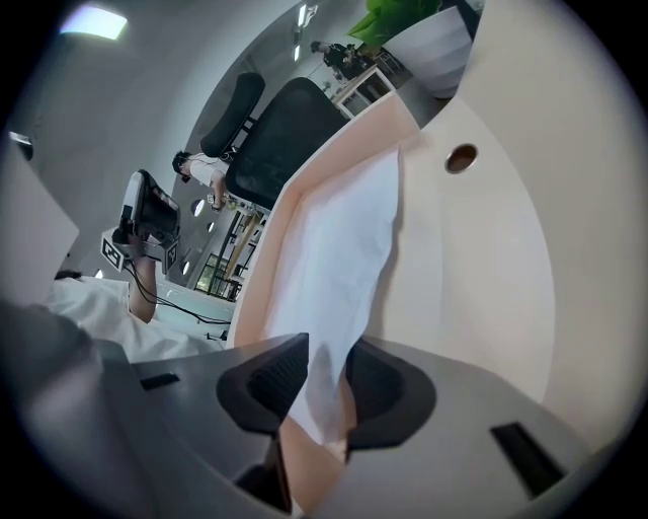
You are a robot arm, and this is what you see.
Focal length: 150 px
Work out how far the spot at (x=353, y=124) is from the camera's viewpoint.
5 inches
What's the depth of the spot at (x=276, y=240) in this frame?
8 inches
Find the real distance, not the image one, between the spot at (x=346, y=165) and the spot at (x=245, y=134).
23 inches
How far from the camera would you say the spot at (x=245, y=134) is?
18 inches
